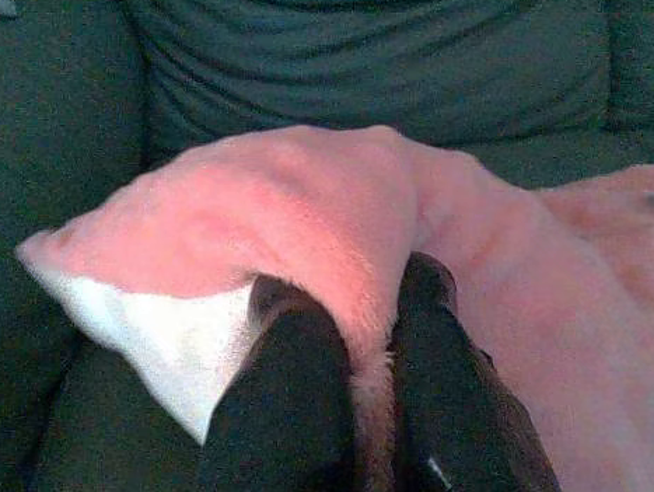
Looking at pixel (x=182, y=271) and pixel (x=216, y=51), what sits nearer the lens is pixel (x=182, y=271).
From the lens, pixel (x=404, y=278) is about 8.4 cm away.
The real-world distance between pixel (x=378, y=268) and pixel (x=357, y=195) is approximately 1.8 cm.
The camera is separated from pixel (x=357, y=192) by 9.3 cm.
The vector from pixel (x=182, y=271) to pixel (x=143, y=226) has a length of 2.2 cm.
